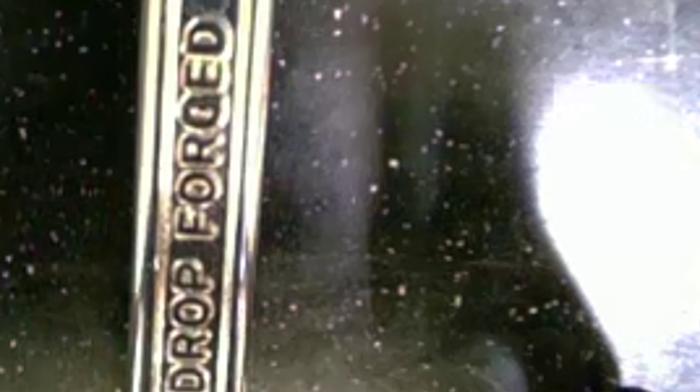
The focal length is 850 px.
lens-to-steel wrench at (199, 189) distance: 81 millimeters
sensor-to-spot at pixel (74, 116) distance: 76 millimeters
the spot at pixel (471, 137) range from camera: 85 millimeters
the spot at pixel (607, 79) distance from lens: 86 millimeters
